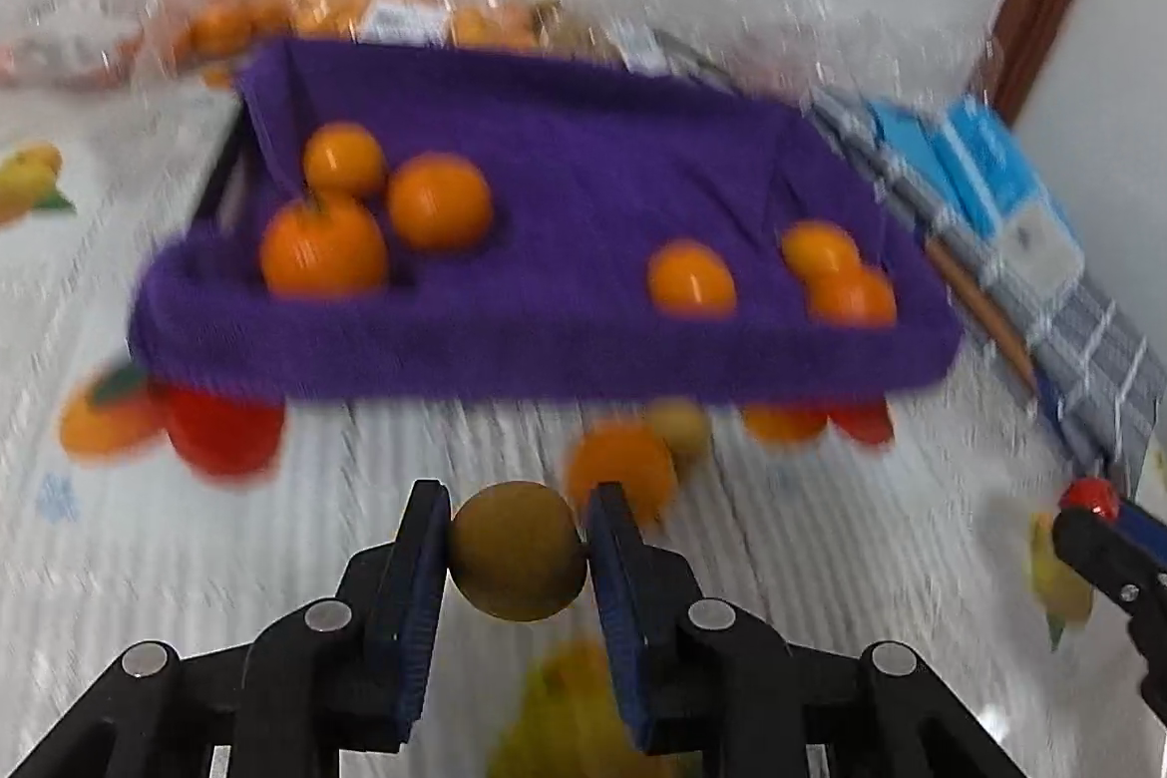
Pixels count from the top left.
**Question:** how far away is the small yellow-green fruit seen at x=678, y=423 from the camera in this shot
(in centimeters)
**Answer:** 18.8 cm

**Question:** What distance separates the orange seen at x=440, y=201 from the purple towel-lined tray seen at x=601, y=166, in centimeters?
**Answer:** 11.7 cm

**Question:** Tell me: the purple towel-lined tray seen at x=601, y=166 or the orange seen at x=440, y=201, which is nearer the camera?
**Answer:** the orange

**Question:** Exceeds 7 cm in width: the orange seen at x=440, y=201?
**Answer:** nope

